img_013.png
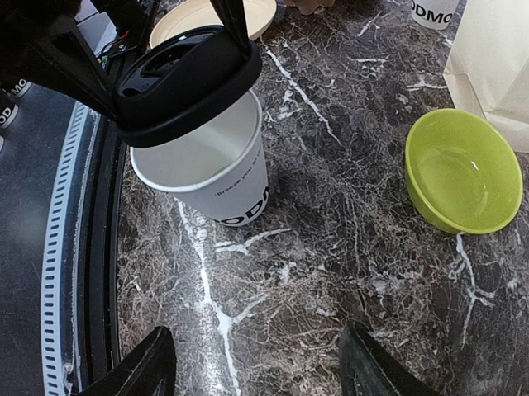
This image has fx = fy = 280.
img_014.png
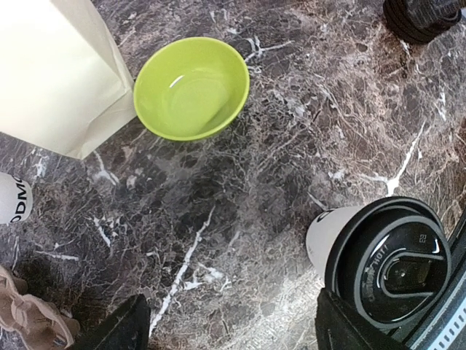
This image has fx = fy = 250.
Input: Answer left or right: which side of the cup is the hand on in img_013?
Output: Left
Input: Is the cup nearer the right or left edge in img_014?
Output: Left
